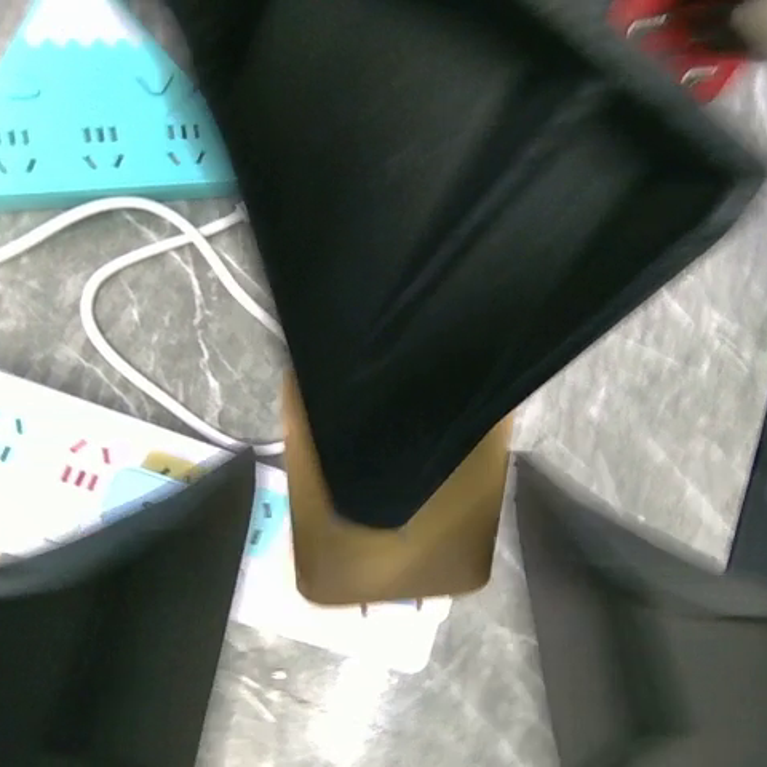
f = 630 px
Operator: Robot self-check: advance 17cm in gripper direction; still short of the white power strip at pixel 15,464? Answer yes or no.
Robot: No
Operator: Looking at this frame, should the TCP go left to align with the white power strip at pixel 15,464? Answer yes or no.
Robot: Yes
